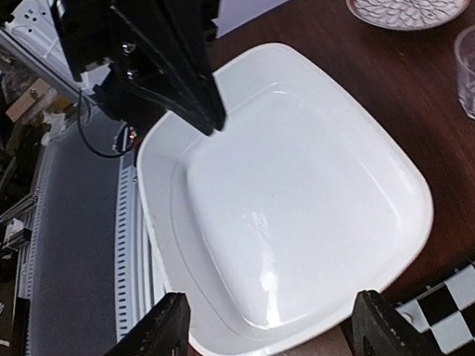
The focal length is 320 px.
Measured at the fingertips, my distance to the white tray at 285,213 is 284mm.
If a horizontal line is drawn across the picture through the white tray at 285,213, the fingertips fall below it.
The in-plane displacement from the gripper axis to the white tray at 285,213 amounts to 21mm right and 141mm down.
